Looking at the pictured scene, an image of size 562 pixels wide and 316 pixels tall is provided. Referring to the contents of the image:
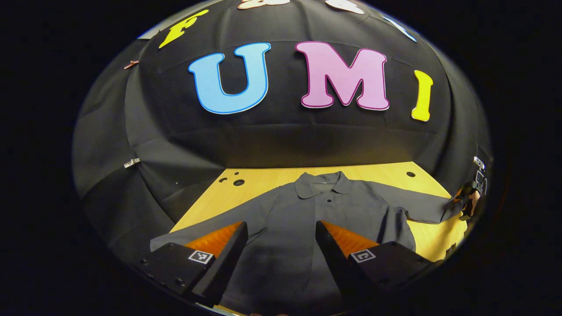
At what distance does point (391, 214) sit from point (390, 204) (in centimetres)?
5.9

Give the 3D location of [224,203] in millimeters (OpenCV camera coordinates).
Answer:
(-216, 181, 480)

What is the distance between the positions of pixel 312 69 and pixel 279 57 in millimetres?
128

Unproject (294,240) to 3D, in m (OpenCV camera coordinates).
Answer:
(0.034, 0.232, 0.310)

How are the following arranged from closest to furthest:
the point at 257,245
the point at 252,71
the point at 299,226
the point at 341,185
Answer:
the point at 257,245
the point at 299,226
the point at 252,71
the point at 341,185

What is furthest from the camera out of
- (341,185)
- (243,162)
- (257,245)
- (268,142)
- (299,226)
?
(243,162)

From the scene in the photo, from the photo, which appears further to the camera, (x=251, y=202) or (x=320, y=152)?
(x=320, y=152)

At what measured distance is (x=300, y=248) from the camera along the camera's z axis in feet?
0.934

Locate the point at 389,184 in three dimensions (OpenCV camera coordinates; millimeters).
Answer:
(475, 115, 474)

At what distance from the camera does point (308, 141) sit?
1.874 ft

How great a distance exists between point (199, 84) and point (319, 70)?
0.472 m

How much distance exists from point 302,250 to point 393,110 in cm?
66.4

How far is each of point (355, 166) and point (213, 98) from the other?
0.740 m

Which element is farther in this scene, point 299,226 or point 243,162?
point 243,162

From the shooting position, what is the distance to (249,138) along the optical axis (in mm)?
584

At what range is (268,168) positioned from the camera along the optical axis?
2.295 feet

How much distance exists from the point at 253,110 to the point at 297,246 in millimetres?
525

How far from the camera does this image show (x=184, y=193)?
0.651m

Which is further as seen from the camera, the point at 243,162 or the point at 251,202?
the point at 243,162

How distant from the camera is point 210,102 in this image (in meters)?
0.470

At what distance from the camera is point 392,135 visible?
1.621ft

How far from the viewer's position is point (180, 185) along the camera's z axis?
0.639 metres

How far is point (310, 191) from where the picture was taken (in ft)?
1.655
